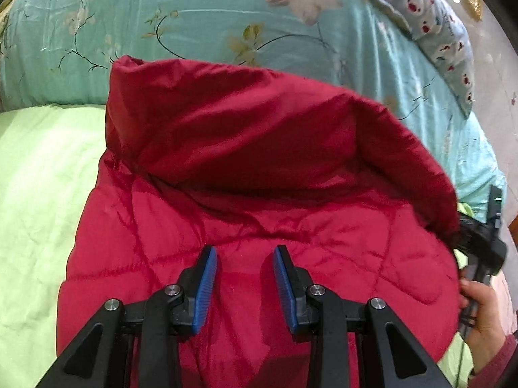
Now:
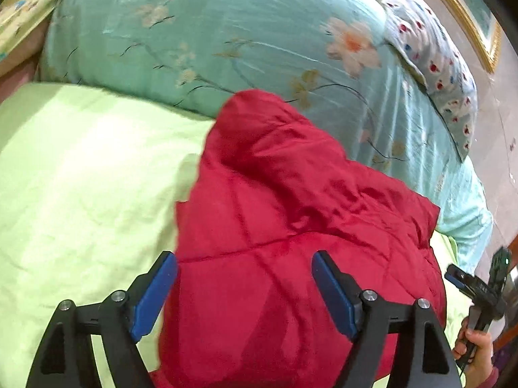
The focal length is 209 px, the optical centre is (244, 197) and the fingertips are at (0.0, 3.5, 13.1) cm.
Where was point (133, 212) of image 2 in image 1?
[64, 226]
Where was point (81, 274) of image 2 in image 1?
[26, 292]
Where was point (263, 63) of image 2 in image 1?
[192, 32]
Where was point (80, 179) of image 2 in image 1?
[23, 199]
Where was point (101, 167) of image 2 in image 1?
[40, 184]
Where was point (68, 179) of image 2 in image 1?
[15, 201]
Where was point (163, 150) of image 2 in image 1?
[96, 153]
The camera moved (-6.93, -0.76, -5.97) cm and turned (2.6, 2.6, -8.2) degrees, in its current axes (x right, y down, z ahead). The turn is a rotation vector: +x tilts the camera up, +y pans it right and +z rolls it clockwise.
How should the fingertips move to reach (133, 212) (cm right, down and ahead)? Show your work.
Match in image 1: (64, 226)
Lens distortion: too large to triangulate
Depth by eye ≈ 19.7 cm
Right of the camera ≈ -11.6 cm
Down from the camera ≈ 1.6 cm
Offset = (right, down, depth) − fingertips = (-11.6, 1.6, 19.7) − (0.0, 3.5, 13.1) = (-11.6, -1.9, 6.6) cm
Between the fingers? no
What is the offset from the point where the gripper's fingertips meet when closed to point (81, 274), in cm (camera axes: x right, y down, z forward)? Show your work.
Match in image 1: (26, 292)
Lens distortion: too large to triangulate
Depth by eye ≈ 13.8 cm
Right of the camera ≈ -14.9 cm
Down from the camera ≈ 7.0 cm
Offset = (right, down, depth) − fingertips = (-14.9, 7.0, 13.8) − (0.0, 3.5, 13.1) = (-14.9, 3.5, 0.7) cm
Between the fingers? no
